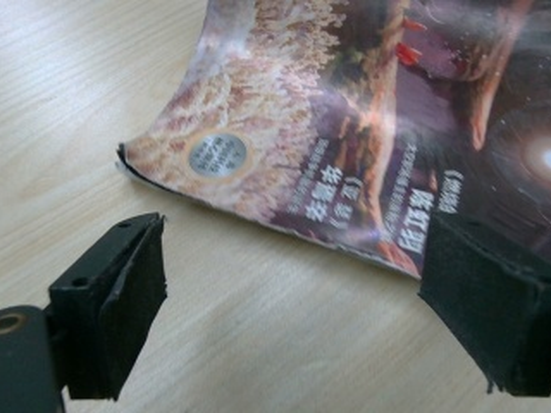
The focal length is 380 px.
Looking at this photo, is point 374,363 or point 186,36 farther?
point 186,36

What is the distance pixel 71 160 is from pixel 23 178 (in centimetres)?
2.2

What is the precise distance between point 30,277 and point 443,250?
14.3cm

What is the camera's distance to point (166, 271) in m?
0.137

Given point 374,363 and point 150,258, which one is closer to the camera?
point 150,258

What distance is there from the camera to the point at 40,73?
19.9cm

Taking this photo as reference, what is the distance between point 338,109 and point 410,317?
0.090 m

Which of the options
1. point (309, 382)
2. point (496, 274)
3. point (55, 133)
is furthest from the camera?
point (55, 133)

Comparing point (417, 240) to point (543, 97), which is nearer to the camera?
point (417, 240)

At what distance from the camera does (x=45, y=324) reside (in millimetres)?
62

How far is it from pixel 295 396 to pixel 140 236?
7.1 cm

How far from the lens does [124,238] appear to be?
7.8 cm

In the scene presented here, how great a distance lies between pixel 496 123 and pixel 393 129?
4.1 cm

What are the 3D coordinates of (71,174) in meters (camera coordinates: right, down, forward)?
(-0.091, -0.014, 0.163)

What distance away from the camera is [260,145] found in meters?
0.156

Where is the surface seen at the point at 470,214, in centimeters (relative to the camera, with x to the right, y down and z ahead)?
(6.9, 0.3, 13.3)

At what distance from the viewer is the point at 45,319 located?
63 millimetres

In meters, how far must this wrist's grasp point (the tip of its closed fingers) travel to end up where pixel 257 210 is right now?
0.031

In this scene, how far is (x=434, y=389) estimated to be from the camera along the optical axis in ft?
0.371

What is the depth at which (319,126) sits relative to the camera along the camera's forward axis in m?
0.159

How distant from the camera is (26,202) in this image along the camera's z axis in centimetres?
15.7

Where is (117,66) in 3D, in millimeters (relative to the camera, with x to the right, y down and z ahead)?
(-85, -75, 198)

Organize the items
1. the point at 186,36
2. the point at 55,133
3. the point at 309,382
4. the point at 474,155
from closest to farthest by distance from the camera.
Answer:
the point at 309,382 < the point at 474,155 < the point at 55,133 < the point at 186,36

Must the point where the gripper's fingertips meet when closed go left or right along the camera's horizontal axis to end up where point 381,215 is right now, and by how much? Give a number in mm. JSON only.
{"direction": "right", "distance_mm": 32}

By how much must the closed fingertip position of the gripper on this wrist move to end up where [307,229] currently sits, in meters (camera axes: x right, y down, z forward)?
(0.005, 0.001, 0.021)

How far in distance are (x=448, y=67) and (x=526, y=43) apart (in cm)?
3.4

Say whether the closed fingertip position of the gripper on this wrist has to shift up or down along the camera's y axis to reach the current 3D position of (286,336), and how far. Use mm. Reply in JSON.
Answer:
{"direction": "down", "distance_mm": 35}
